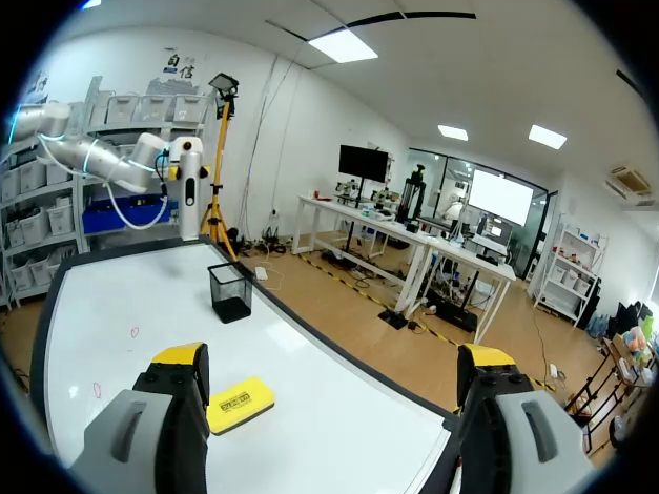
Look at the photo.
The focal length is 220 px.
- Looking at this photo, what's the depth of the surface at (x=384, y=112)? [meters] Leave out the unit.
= 3.97
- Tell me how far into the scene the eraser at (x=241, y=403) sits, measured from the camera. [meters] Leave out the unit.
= 0.22
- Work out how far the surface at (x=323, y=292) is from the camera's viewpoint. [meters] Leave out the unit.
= 2.09
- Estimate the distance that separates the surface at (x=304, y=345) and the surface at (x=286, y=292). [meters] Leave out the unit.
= 1.62
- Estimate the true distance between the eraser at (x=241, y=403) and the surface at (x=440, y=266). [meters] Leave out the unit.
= 2.94
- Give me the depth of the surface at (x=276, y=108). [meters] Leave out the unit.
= 2.47
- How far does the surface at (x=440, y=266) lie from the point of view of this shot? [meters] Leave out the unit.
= 2.69
